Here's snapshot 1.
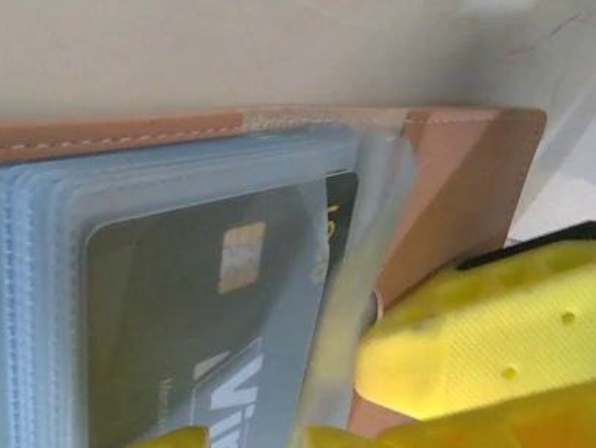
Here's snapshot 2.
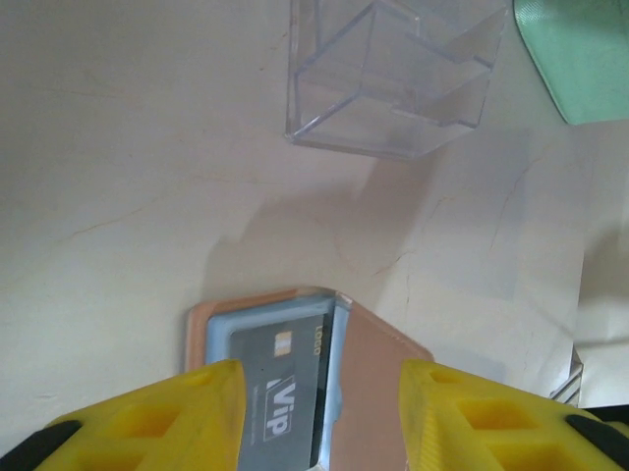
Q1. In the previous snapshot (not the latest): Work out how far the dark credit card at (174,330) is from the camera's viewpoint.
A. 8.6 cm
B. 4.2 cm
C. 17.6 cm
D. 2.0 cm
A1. A.

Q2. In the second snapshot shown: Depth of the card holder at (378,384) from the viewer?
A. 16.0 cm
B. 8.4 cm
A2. A.

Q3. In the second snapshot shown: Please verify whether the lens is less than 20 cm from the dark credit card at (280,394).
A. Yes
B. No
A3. A.

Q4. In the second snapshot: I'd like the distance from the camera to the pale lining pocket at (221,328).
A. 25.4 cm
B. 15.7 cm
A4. B.

